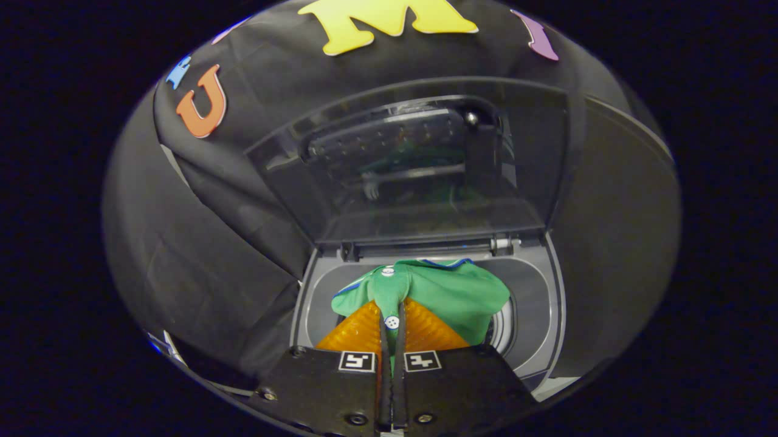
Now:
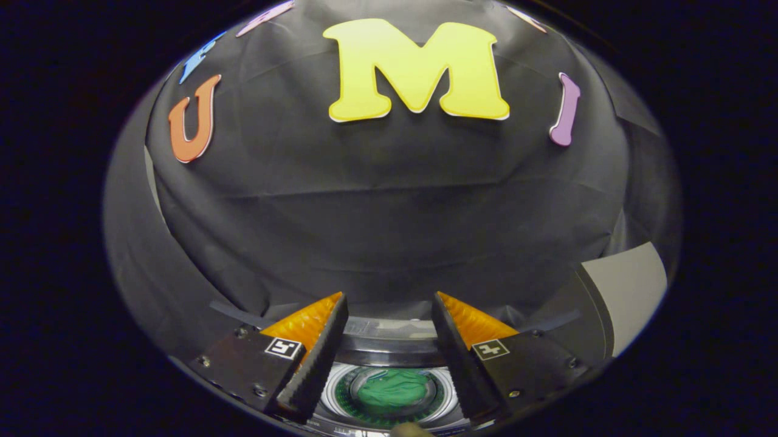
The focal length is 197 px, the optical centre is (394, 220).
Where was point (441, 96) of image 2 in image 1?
[412, 22]
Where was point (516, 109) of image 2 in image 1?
[484, 27]
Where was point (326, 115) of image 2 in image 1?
[322, 53]
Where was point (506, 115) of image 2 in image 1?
[475, 29]
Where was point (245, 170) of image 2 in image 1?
[262, 117]
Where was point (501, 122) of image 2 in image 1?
[475, 35]
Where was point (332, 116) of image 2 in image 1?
[327, 53]
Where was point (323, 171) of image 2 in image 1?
[332, 94]
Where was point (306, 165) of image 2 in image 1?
[316, 93]
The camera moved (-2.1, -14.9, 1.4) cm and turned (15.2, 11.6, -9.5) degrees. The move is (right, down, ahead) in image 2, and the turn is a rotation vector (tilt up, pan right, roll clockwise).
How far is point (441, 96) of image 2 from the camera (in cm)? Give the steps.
Same point in image 1: (412, 22)
Lens distortion: too large to triangulate
Depth by eye: about 29.1 cm
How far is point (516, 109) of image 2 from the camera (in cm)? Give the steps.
Same point in image 1: (484, 27)
Lens distortion: too large to triangulate
Depth by eye: about 29.6 cm
